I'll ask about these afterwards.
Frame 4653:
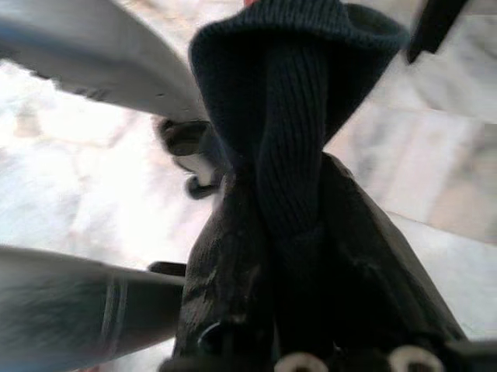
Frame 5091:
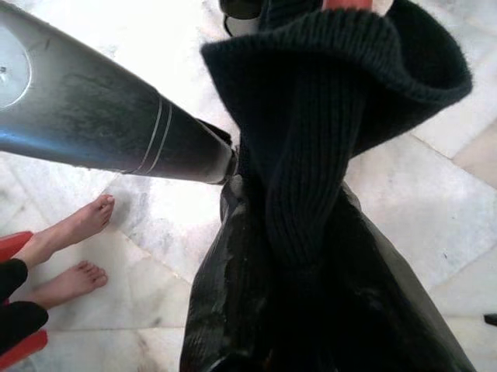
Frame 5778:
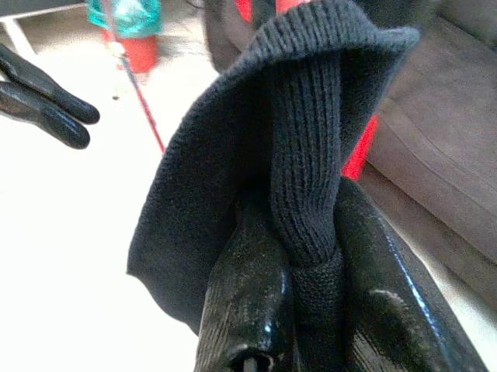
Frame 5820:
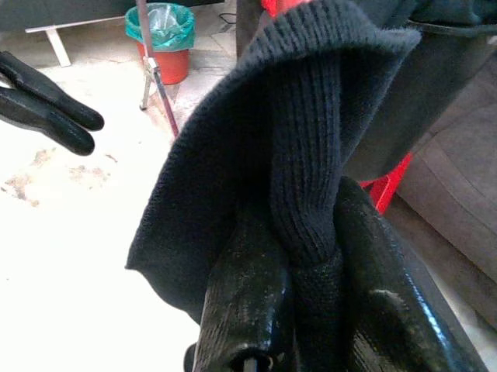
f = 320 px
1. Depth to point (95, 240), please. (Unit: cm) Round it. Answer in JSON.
{"estimate_cm": 84}
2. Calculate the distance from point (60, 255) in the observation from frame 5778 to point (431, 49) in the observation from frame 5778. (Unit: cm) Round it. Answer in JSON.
{"estimate_cm": 105}
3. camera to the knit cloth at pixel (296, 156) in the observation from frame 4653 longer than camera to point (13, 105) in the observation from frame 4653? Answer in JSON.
{"estimate": false}
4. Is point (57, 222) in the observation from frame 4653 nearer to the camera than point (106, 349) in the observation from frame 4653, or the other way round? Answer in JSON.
{"estimate": "point (106, 349) in the observation from frame 4653"}
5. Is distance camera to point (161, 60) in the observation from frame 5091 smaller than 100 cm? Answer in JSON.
{"estimate": true}
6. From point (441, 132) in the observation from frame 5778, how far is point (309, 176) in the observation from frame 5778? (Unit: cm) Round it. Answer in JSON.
{"estimate_cm": 71}
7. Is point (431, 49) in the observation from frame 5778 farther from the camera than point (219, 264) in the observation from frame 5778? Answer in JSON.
{"estimate": true}
